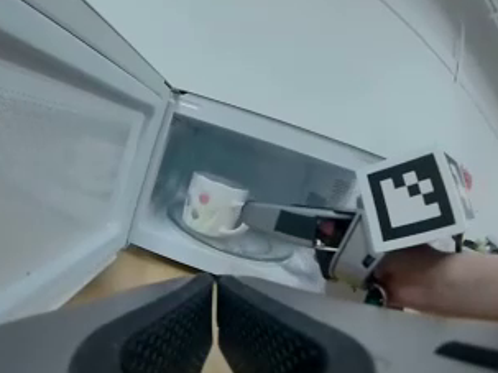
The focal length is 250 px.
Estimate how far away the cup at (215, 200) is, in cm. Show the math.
True size: about 9.6 cm
Edges: (215, 176), (215, 235)
Apparent size = 235 - 176 = 59 px
Depth = focal length * true size / apparent size = 250 * 9.6 / 59 = 40.7 cm
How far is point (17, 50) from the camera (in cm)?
9.6
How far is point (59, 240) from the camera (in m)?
0.193
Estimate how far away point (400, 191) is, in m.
0.150
